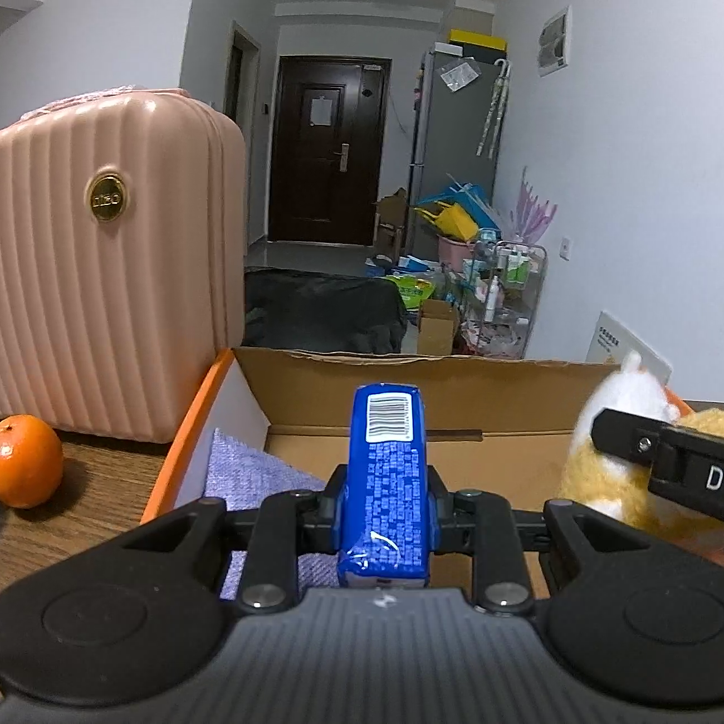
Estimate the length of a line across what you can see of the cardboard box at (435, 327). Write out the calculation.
Actual span ≈ 17.6 cm
Endpoints: (418, 326), (456, 329)
Apparent span = √((456 - 418)² + (329 - 326)²) = 38 px
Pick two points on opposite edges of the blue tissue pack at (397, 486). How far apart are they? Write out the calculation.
Actual span ≈ 2.4 cm
Endpoints: (345, 484), (427, 488)
Apparent span = √((427 - 345)² + (488 - 484)²) = 82 px
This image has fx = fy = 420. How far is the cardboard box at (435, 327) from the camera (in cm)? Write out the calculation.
Distance = focal length × actual span / apparent span = 420 × 17.6 / 38 = 194.5 cm
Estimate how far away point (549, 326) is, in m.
1.667
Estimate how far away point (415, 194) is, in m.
2.521
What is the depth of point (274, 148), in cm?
378.9
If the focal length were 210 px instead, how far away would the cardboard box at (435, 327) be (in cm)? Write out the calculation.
Distance = focal length × actual span / apparent span = 210 × 17.6 / 38 = 97.3 cm
